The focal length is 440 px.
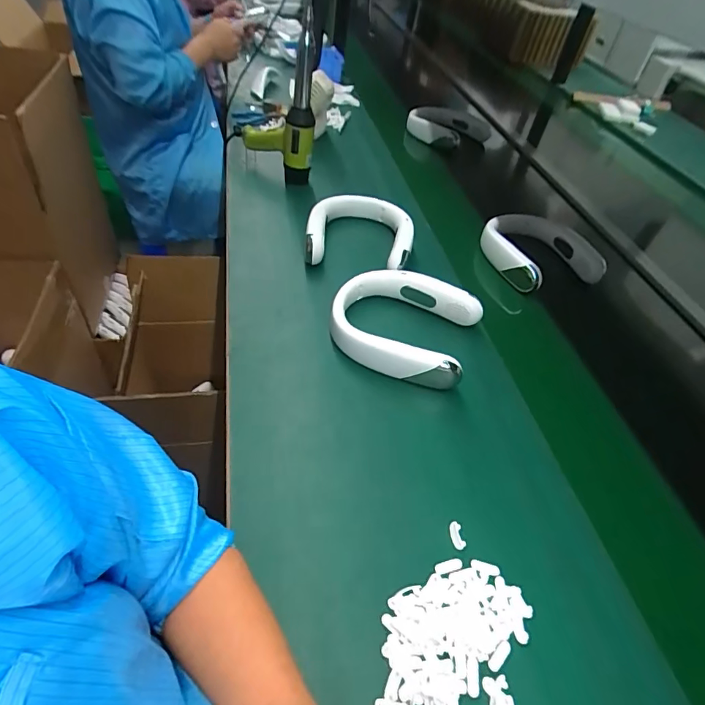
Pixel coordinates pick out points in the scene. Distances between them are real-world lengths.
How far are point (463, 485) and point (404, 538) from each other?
9.6cm

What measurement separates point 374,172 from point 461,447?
67.7 cm

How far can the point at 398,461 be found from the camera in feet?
1.707

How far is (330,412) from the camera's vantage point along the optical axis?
55.8cm

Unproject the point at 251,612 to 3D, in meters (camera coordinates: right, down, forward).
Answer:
(-0.074, 0.191, 0.327)

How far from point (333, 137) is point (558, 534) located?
0.835 metres

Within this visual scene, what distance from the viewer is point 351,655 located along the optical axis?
384mm

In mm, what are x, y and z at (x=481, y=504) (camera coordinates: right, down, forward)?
(143, 169, 492)

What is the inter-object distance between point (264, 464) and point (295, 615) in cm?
15.5

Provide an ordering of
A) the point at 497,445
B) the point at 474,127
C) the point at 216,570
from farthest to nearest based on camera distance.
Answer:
1. the point at 474,127
2. the point at 497,445
3. the point at 216,570

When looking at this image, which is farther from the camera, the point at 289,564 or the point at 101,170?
the point at 101,170

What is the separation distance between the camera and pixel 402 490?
49.6 centimetres

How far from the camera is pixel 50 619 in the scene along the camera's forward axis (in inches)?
7.68

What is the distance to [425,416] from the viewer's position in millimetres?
569

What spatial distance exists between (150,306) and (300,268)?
1.609 feet

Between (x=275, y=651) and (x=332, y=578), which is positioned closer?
(x=275, y=651)

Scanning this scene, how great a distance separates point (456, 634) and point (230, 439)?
11.94 inches

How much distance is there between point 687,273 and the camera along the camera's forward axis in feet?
4.532

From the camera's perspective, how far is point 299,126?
725 millimetres

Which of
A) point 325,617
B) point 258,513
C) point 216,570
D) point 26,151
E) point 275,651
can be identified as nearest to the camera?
point 275,651

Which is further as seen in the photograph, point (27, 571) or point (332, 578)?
point (332, 578)

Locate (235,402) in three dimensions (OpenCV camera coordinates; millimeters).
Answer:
(-144, 62, 547)

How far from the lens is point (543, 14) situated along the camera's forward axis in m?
1.196
